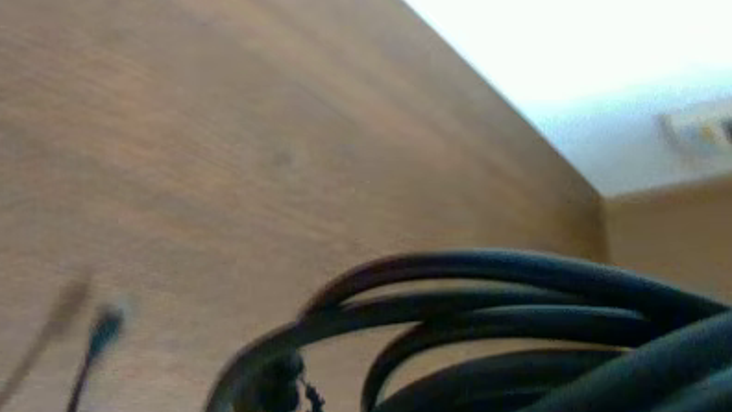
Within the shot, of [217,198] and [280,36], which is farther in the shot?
[280,36]

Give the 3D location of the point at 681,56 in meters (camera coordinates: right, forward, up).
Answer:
(0.323, 0.627, 0.153)

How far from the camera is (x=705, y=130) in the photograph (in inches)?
30.22

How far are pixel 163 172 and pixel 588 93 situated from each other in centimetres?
54.2

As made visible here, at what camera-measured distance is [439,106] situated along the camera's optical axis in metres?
0.55

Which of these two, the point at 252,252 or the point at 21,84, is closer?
the point at 21,84

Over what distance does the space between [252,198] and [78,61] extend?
0.373 feet

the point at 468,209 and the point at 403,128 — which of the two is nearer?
the point at 403,128

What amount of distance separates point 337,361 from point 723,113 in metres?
0.61

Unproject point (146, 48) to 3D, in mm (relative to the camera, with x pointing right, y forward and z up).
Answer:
(-111, 306, 79)

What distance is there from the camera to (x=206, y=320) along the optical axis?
0.30 m

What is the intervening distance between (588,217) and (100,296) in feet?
2.45

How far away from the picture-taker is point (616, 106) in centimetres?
71.8

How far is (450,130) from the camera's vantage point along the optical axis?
1.834 ft

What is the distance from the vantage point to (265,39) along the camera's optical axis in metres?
0.38

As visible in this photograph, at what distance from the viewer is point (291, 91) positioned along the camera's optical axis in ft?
1.27

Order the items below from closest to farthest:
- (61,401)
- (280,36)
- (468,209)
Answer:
1. (61,401)
2. (280,36)
3. (468,209)

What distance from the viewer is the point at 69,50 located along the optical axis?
10.65 inches

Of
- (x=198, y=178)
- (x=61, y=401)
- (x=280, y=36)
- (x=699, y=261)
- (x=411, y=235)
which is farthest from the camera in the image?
(x=699, y=261)

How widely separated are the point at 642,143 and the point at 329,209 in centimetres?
56.6

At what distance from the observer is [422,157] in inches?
20.00

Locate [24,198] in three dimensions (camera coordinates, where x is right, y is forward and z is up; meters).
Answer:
(-0.139, 0.241, 0.003)

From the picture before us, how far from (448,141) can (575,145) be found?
1.068ft
